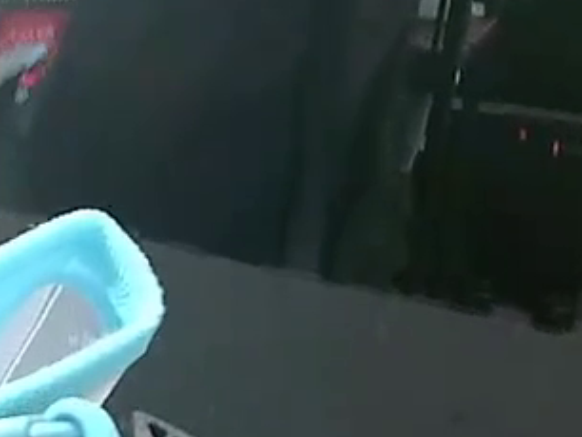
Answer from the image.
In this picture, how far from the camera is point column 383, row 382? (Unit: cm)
It's roughly 38 cm from the lens.
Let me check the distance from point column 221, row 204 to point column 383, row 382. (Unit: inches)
Best guess: 20 in.
